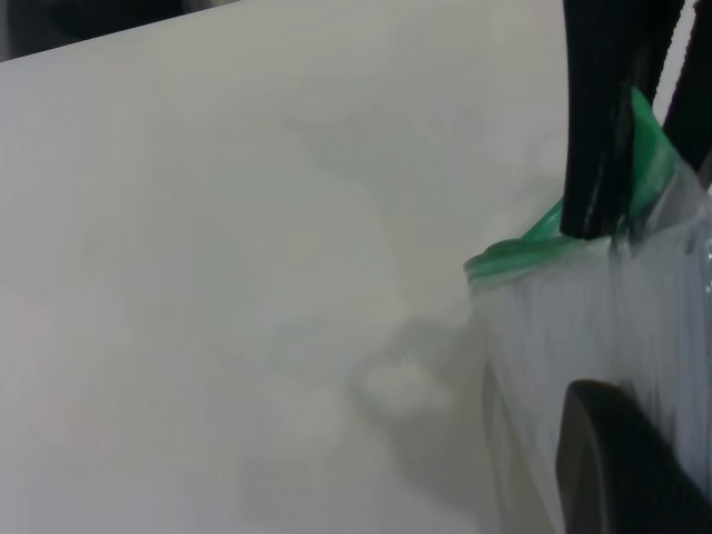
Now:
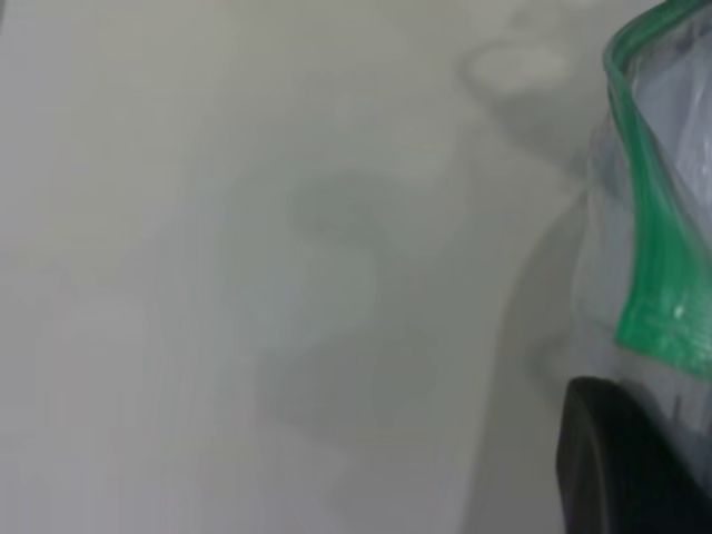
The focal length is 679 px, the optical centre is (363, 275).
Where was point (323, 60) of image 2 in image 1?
[227, 355]
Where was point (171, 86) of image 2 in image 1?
[68, 399]
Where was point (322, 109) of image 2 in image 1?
[227, 413]
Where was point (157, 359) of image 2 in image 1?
out of view
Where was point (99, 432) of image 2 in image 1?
out of view
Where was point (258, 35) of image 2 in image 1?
[161, 331]
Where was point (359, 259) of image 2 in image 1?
out of view
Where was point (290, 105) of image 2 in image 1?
[194, 411]
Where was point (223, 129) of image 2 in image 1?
[121, 447]
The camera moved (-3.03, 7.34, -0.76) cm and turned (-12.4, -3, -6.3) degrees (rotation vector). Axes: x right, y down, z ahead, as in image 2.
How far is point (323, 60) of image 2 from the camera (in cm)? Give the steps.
In image 1: (227, 355)
Lens distortion: small
Without the rotation = (227, 355) rotated by (12.4, 3, 6.3) degrees = (264, 194)
Parallax in y = 194 - 60 = 134 px
Pixels from centre = 194 - 275 = -81 px
Depth = (focal length × move down - pixels from centre × move ahead) / parallax = (679 × 7.34 - (-81) × (-0.76)) / 134 = (4983.86 - 61.56) / 134 = 4922.3 / 134 = 36.7 cm
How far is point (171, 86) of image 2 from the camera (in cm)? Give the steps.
In image 1: (68, 399)
Lens distortion: small
Without the rotation = (68, 399) rotated by (12.4, 3, 6.3) degrees = (109, 220)
Parallax in y = 220 - 86 = 134 px
Pixels from centre = 220 - 275 = -55 px
Depth = (focal length × move down - pixels from centre × move ahead) / parallax = (679 × 7.34 - (-55) × (-0.76)) / 134 = (4983.86 - 41.8) / 134 = 4942.06 / 134 = 36.9 cm
